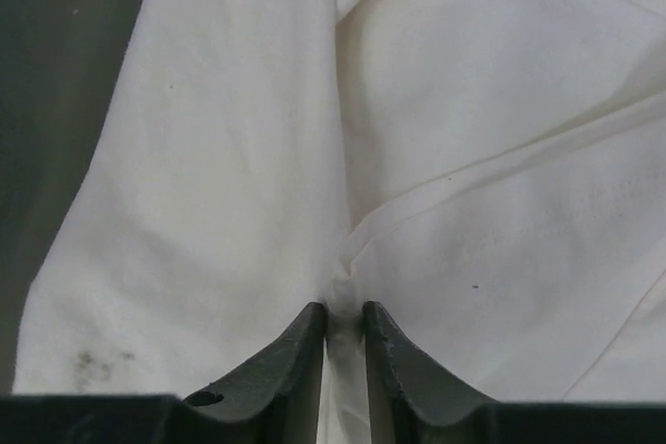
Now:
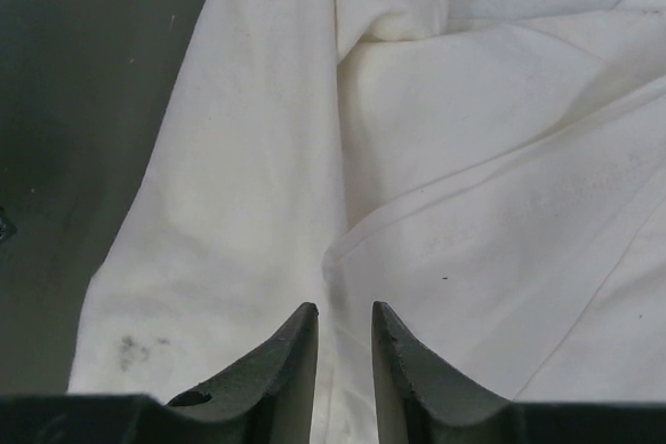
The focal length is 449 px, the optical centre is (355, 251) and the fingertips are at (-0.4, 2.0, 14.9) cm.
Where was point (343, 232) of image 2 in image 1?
[345, 232]
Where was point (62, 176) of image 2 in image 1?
out of view
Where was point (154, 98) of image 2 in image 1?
[104, 59]
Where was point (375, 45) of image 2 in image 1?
out of view
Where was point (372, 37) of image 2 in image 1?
out of view
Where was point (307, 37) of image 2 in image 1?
out of view
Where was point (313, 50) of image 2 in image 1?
[306, 5]
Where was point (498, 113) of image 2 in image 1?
[541, 87]
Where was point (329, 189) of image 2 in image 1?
[328, 178]
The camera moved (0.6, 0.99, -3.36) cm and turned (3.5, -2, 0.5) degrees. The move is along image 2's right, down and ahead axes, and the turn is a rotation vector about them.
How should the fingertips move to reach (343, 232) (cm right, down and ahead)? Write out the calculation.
Match in image 1: (345, 232)
Lens distortion: small
Without the rotation = (345, 232) rotated by (-3.5, 2, -0.5) degrees = (361, 259)
Shift in y = 259 - 232 = 27 px
Pixels from centre = 259 - 251 = 8 px
Depth = (focal length · move down - pixels from centre · move ahead) / shift = (449 · 0.99 - 8 · (-3.36)) / 27 = (444.51 - (-26.88)) / 27 = 471.39 / 27 = 17.5 cm
Right of the camera = (x - centre x) · depth / focal length = (343 - 355) · 17.5 / 449 = -0.5 cm
Down from the camera = (y - centre y) · depth / focal length = (232 - 251) · 17.5 / 449 = -0.7 cm
Offset = (right, down, depth) - fingertips = (-0.5, -0.7, 17.5) - (-0.4, 2.0, 14.9) = (-0.1, -2.7, 2.6) cm
Between the fingers? no
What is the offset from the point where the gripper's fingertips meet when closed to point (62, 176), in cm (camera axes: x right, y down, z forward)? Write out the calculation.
Match in image 1: out of view, so can't triangulate
Depth by eye ≈ 19.3 cm
Right of the camera ≈ -12.8 cm
Down from the camera ≈ -3.2 cm
Offset = (right, down, depth) - fingertips = (-12.8, -3.2, 19.3) - (-0.4, 2.0, 14.9) = (-12.4, -5.2, 4.4) cm
Between the fingers? no
